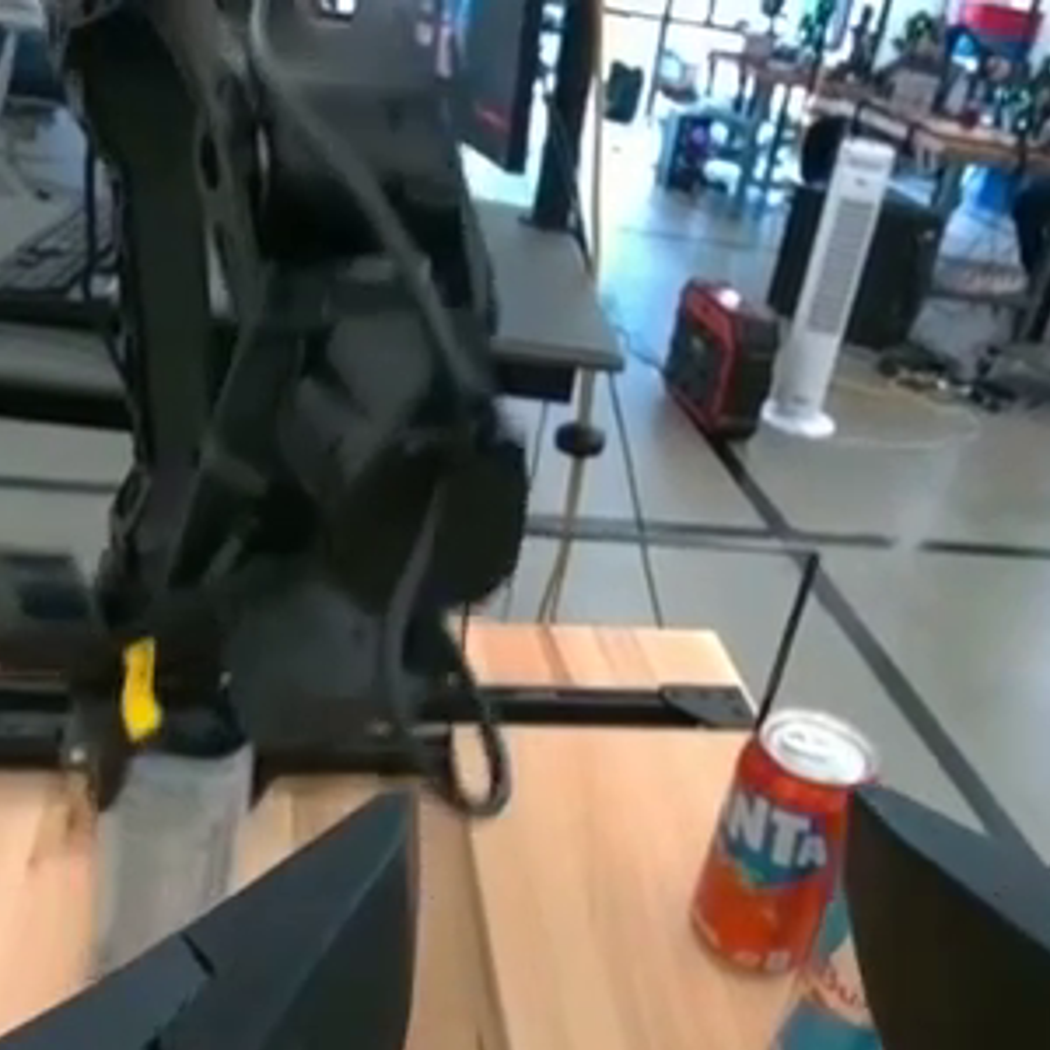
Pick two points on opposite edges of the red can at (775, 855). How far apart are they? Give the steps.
Real size ≈ 13.0 cm
Endpoints: (737, 967), (823, 716)
Size in pixels = √((823 - 737)² + (967 - 716)²) = 265 px
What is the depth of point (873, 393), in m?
4.288
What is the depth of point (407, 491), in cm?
31.0
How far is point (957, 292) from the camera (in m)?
4.928
